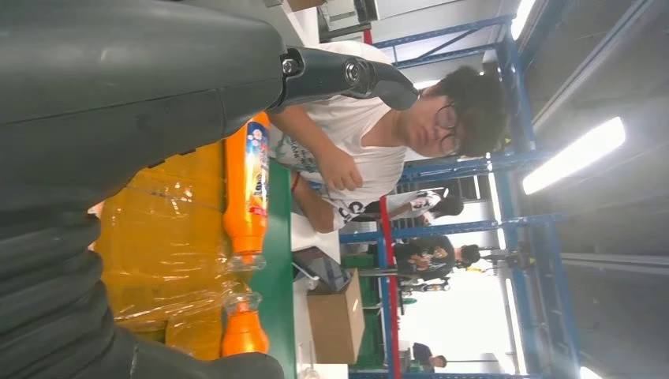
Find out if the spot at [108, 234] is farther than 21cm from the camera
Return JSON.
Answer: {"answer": true}
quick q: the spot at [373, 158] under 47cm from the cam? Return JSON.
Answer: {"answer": false}
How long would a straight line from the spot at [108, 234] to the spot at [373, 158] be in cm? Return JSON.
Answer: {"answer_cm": 73.0}
